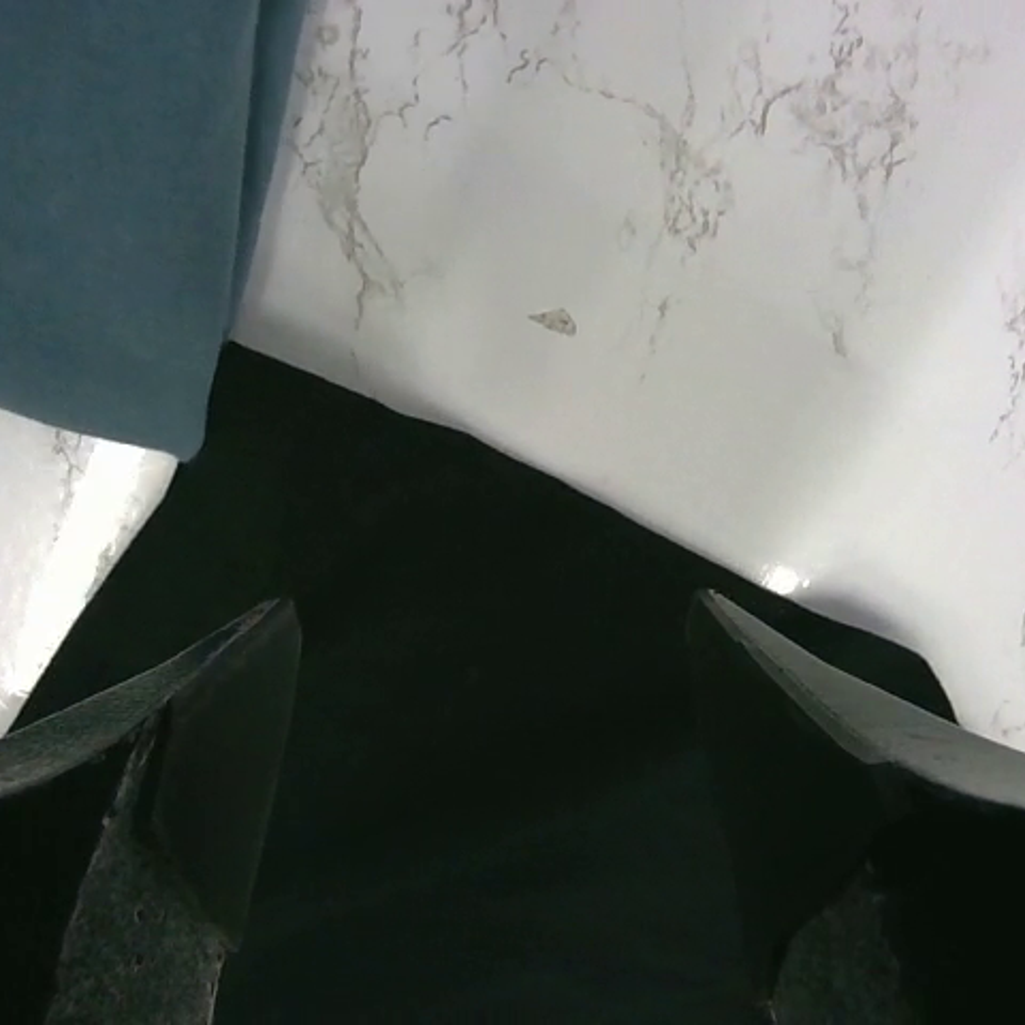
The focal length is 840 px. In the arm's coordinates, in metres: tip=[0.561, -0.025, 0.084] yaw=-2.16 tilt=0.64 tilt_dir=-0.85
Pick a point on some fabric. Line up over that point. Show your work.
Fabric: at (39, 176)
Spot straight below the gripper: (444, 523)
Error right in the picture ≈ -0.075 m
Error up in the picture ≈ 0.078 m
Picture right, in the arm's axes = (cos(yaw), sin(yaw)) = (cos(-2.16), sin(-2.16)) = (-0.556, -0.831)
Picture up, in the arm's axes = (-sin(yaw), cos(yaw)) = (0.831, -0.556)
Move = error right × picture right + error up × picture up = -0.075 × (-0.556, -0.831) + 0.078 × (0.831, -0.556) = (0.107, 0.019) m
New position = tip + move = (0.561, -0.025) + (0.107, 0.019) = (0.668, -0.006) m
Length of the move = √(0.107² + 0.019²) = 0.109 m
Lined up before the move (within 0.02 m)? 0.109 ≥ 0.02, so no
